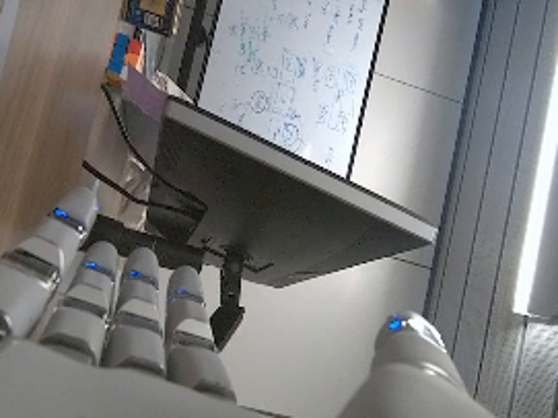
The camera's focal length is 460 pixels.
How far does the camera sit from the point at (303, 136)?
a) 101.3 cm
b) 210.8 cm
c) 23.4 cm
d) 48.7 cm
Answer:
b
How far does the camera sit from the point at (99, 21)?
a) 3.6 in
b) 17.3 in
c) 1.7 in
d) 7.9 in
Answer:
b
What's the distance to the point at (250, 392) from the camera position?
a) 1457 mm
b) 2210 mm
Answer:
b
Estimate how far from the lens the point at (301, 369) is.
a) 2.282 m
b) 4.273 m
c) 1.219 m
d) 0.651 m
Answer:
a
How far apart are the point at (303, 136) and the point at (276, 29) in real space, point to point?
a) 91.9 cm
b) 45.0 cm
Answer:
b
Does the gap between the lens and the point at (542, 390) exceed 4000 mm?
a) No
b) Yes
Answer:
a
